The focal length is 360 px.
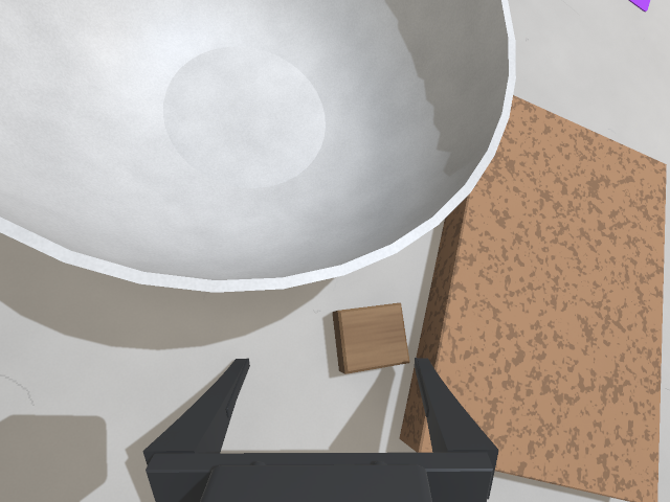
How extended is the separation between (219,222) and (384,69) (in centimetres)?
11.3

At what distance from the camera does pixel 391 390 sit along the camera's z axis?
175 millimetres

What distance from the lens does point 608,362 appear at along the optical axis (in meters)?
0.176

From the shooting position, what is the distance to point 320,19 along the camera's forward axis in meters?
0.191

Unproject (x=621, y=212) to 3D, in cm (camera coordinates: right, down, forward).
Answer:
(16.3, -2.2, 19.8)

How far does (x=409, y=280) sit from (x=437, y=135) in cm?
7.4

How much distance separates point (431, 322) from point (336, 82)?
0.136m

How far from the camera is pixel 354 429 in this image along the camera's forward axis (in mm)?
168

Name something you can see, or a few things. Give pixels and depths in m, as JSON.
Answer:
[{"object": "bowl", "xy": [209, 128], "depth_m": 0.180}, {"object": "box", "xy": [554, 309], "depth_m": 0.176}, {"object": "block", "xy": [370, 338], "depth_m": 0.163}]

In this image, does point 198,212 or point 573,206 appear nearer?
point 198,212

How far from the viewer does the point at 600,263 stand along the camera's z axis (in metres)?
0.188

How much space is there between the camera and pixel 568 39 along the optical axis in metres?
0.251

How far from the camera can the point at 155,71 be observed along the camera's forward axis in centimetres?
17.8

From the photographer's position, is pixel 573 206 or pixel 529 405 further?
pixel 573 206

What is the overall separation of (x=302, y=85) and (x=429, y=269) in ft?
0.393

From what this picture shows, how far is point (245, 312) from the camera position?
0.169 m

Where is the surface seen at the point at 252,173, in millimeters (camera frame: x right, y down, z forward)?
(-40, -38, 179)
